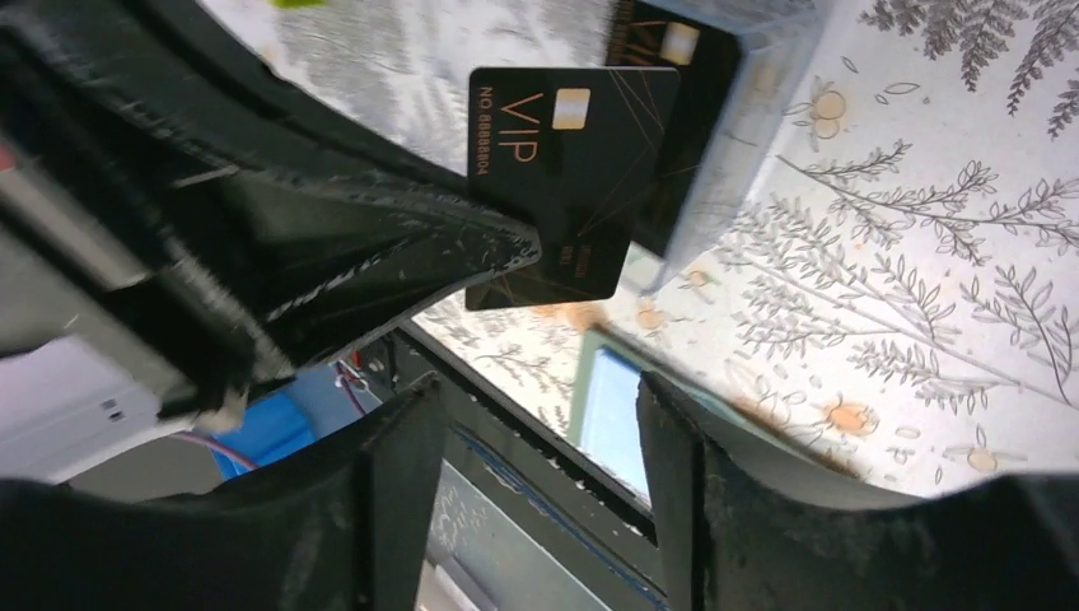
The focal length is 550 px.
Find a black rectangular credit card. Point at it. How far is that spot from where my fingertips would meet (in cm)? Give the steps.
Where the fingertips would meet: pixel (541, 379), depth ≈ 14.9 cm
Black rectangular credit card: pixel (568, 124), depth ≈ 14.4 cm
Ahead = object depth - fingertip depth = 14.4 - 14.9 = -0.5 cm
Right of the fingertips ≈ 0.7 cm
Down from the fingertips ≈ -6.7 cm
Straight-line distance = √(ahead² + right² + down²) = √((-0.5)² + 0.7² + (-6.7)²) = 6.8 cm
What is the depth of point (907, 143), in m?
0.183
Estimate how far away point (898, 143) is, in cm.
18.4
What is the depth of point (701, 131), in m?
0.172
